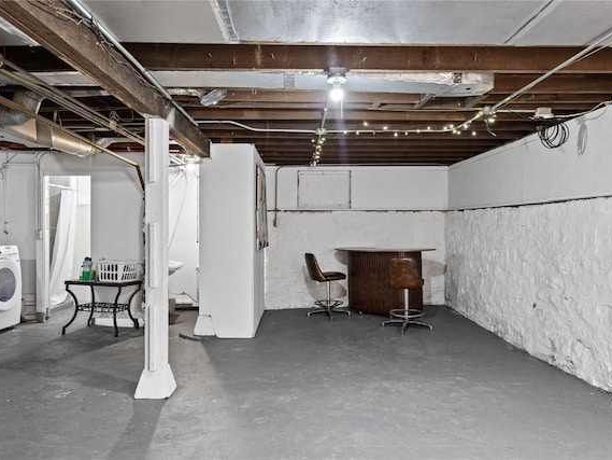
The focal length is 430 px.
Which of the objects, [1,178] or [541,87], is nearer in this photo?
[541,87]

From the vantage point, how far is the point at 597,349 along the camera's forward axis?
327cm

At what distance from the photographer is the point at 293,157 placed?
6.00 meters

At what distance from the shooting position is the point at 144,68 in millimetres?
2513

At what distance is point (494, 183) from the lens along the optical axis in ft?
16.7

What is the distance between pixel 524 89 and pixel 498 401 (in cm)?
211

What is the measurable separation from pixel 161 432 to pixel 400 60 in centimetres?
262

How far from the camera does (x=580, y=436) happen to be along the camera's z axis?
2.52 m

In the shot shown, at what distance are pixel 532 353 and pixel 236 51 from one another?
374 centimetres

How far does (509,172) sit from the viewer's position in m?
4.72

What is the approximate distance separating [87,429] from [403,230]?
16.8 feet

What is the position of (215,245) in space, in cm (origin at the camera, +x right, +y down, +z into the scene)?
(-99, 17, 470)

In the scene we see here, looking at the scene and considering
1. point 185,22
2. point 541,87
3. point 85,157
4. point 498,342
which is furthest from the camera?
point 85,157

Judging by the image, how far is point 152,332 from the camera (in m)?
3.07

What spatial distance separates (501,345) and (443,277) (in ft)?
7.41

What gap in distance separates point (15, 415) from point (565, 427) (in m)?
3.46

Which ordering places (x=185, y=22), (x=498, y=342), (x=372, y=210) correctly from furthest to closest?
(x=372, y=210) → (x=498, y=342) → (x=185, y=22)

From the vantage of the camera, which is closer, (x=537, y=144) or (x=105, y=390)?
(x=105, y=390)

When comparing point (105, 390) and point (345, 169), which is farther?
point (345, 169)

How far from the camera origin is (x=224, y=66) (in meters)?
2.48

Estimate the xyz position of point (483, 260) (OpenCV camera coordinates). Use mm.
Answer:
(2178, 370, 5320)

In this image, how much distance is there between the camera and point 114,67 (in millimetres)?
2258

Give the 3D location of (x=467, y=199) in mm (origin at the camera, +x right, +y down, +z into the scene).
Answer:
(2191, -410, 5883)
